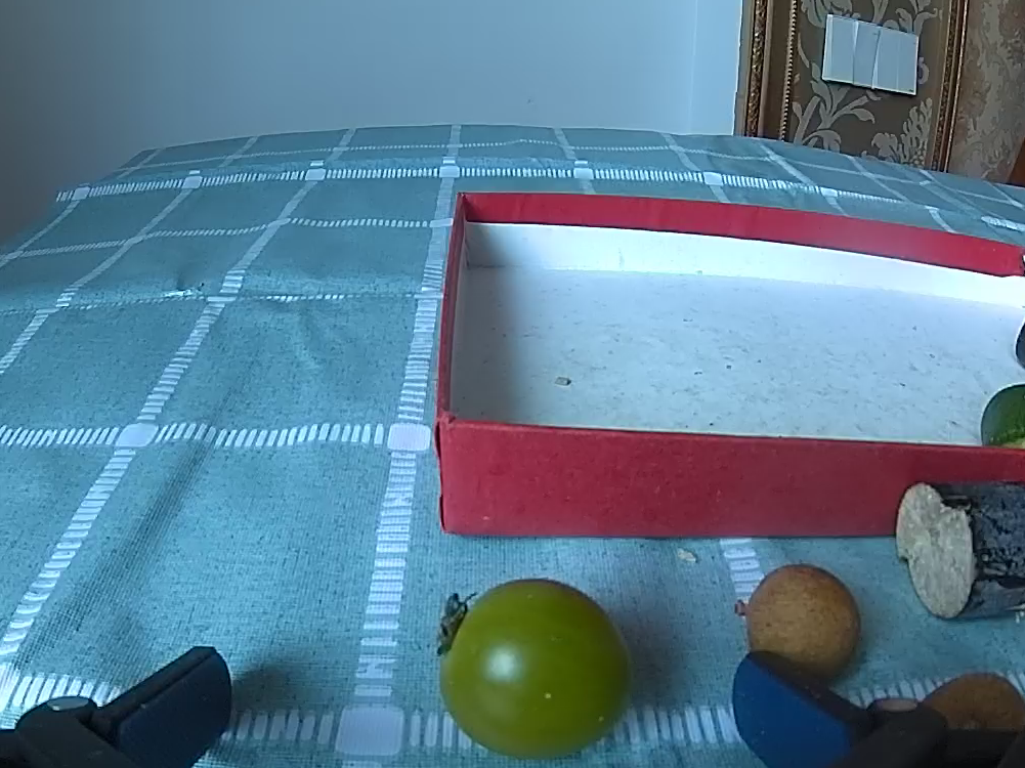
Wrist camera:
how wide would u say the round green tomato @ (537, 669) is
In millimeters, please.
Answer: 34
